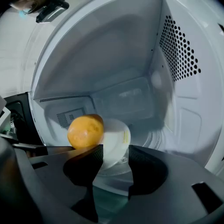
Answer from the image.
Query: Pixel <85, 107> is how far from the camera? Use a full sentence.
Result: The camera sees pixel <85, 107> at a depth of 12.3 inches.
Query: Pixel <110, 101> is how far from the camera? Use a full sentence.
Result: The camera sees pixel <110, 101> at a depth of 12.3 inches.
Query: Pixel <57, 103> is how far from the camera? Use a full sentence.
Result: The camera sees pixel <57, 103> at a depth of 7.3 inches.
